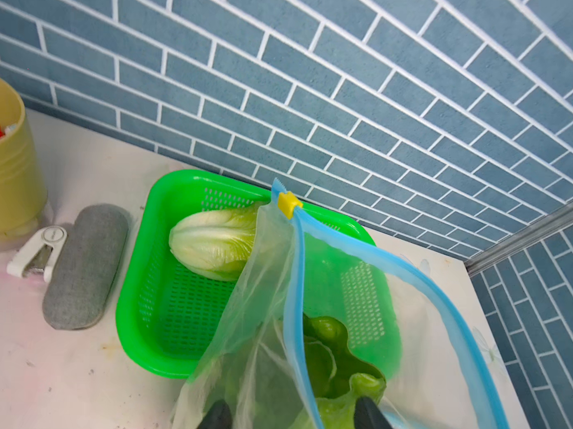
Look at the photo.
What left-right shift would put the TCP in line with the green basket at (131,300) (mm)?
Left: 164 millimeters
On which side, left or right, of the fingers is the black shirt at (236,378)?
I don't see a black shirt.
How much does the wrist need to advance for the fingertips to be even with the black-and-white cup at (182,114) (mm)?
I can't see the black-and-white cup here.
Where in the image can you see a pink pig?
I can't find the pink pig in this picture.
